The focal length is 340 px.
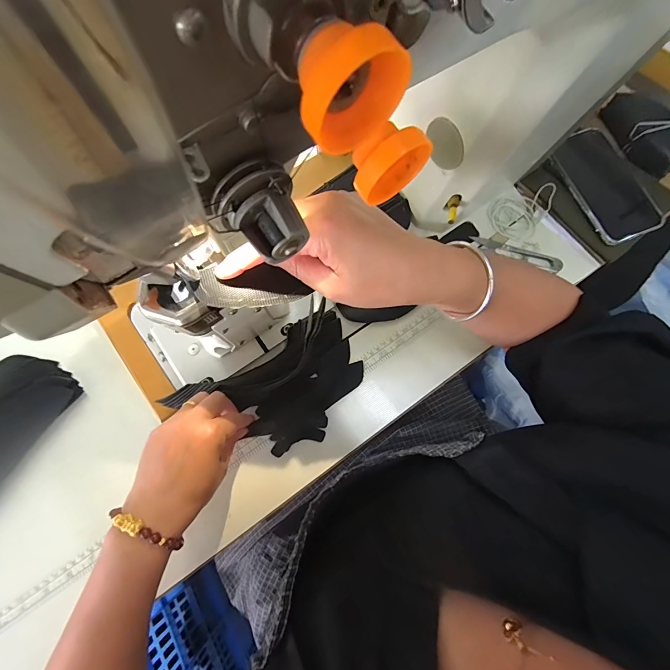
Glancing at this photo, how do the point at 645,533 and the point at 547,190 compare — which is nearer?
the point at 645,533

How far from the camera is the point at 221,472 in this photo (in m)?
0.319

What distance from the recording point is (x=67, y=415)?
0.403 metres

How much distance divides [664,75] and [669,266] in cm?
31.3

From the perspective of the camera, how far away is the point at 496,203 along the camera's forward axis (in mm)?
468

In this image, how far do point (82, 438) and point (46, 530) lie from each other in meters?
0.101

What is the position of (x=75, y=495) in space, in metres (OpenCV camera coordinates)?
(-0.296, 0.183, 0.393)

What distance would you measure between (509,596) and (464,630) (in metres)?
0.031

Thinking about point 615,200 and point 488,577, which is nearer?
point 488,577

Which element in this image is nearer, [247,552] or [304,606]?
[304,606]

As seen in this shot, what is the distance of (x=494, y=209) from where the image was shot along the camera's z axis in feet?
1.532

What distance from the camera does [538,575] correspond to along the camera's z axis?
7.62 inches

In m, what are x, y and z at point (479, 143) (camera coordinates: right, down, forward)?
(0.125, -0.166, 0.298)

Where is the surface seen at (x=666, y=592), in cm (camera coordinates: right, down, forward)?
(16.1, 12.5, 16.7)

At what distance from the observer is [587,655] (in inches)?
6.22

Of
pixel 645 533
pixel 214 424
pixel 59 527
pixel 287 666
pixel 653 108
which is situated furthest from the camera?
pixel 653 108

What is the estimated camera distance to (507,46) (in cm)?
22.7

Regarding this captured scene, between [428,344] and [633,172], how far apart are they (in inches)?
13.77

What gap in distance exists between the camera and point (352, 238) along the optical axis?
8.16 inches

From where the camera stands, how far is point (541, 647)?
0.169 m

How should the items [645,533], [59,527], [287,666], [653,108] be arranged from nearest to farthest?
[645,533], [287,666], [59,527], [653,108]

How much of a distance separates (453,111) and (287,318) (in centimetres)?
26.1

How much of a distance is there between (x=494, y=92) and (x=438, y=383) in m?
0.286
